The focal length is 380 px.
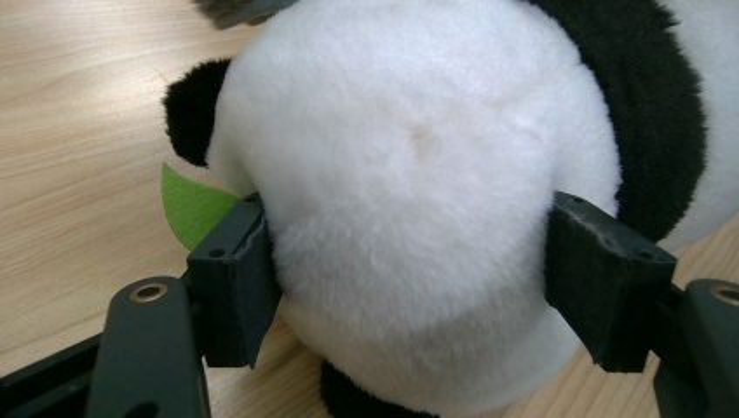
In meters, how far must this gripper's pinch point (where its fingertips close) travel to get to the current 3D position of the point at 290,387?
0.069

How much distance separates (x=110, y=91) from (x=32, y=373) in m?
0.179

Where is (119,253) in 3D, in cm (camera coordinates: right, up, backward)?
(-9.6, -1.7, -14.4)

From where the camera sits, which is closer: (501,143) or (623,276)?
(623,276)

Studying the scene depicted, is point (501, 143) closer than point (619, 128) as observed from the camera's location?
Yes

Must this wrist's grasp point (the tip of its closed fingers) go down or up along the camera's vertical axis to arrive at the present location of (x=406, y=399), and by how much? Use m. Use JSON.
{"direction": "down", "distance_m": 0.043}

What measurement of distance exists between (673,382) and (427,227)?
0.051m

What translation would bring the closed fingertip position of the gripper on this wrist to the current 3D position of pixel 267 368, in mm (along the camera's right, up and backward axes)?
(-46, -49, -21)

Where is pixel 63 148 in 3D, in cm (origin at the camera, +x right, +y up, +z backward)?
(-13.5, 2.7, -16.5)

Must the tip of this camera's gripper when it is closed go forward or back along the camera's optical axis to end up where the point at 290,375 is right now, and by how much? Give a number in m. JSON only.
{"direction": "forward", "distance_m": 0.021}

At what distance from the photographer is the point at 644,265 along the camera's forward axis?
0.205ft

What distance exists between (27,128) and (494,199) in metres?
0.200

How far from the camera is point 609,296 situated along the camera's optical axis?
67mm

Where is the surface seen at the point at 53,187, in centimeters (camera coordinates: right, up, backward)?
(-12.9, 0.9, -15.3)

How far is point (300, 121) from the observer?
3.57 inches

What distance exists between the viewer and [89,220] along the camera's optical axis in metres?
0.149

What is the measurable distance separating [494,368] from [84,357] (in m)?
0.089

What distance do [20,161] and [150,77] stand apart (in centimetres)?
7.6

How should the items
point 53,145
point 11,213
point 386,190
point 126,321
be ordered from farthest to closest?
point 53,145 → point 11,213 → point 386,190 → point 126,321

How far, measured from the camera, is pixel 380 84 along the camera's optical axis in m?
0.089

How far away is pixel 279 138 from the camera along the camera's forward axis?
9.2cm

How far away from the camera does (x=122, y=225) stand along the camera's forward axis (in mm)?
151

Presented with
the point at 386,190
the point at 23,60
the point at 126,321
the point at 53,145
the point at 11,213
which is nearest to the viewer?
the point at 126,321

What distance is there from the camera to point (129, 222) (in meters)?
0.153

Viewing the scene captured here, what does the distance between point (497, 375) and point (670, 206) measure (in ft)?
0.260

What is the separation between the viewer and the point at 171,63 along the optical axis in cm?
21.6

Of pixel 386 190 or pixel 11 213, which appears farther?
pixel 11 213
